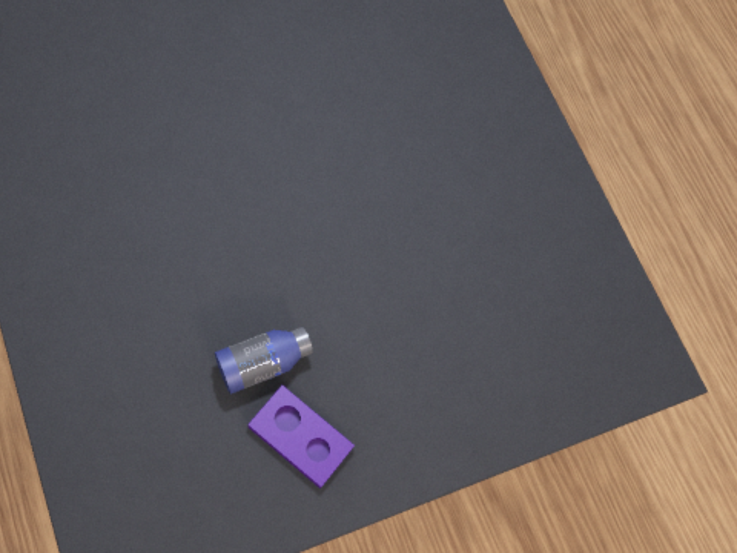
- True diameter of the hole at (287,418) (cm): 2.7
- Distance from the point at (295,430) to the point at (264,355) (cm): 8.4
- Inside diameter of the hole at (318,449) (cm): 2.5
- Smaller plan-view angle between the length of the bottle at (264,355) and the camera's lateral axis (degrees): 24
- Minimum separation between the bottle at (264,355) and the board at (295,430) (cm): 1.1
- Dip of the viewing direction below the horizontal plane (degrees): 68
